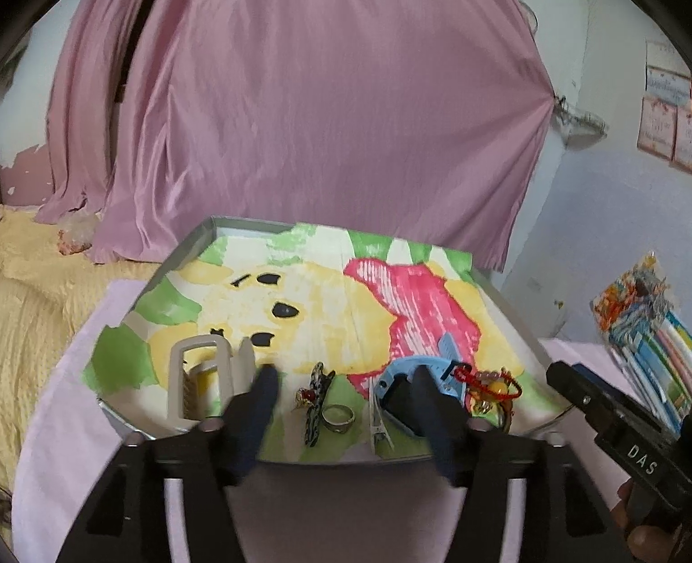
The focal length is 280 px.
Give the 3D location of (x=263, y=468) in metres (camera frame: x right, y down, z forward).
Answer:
(-0.044, 0.099, 0.118)

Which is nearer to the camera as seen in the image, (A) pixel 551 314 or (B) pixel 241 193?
(B) pixel 241 193

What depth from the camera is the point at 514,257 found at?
1243mm

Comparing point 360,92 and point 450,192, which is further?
point 450,192

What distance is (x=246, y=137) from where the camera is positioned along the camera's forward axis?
0.73 metres

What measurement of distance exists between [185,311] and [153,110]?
817 mm

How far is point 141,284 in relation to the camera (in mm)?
209

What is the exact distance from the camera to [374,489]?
12.3cm

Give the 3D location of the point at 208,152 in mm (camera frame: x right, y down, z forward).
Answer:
(-410, -392, 696)

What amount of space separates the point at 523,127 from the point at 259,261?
3.694 feet

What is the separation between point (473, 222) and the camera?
101.4 centimetres

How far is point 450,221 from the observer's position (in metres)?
0.97

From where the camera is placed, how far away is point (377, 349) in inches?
8.71

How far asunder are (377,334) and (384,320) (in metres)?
0.02

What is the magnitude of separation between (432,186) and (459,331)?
787 mm

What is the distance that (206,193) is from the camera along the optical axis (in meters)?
0.72

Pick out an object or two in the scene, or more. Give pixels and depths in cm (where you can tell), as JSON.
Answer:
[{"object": "plain ring", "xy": [337, 418]}, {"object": "blue watch", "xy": [406, 383]}, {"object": "silver clip", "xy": [378, 421], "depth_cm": 16.1}, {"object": "black-and-white patterned clip", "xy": [315, 407], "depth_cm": 15.3}, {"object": "tray", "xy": [188, 251], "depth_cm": 23.4}]

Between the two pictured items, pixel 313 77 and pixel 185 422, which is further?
pixel 313 77
